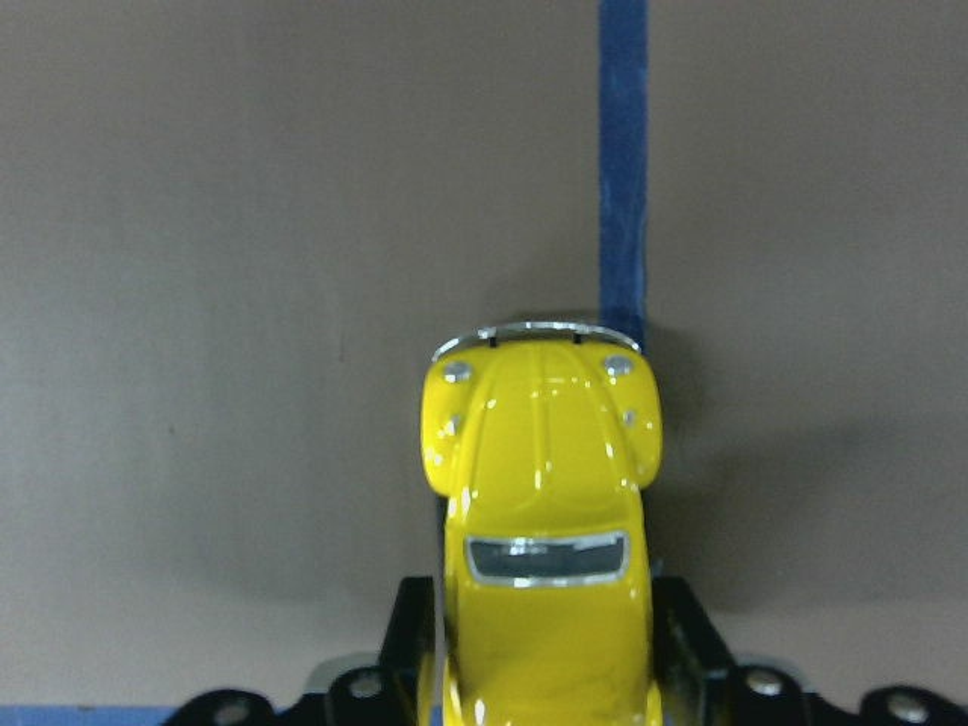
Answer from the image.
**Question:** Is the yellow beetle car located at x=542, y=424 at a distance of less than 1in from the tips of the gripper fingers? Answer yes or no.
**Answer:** No.

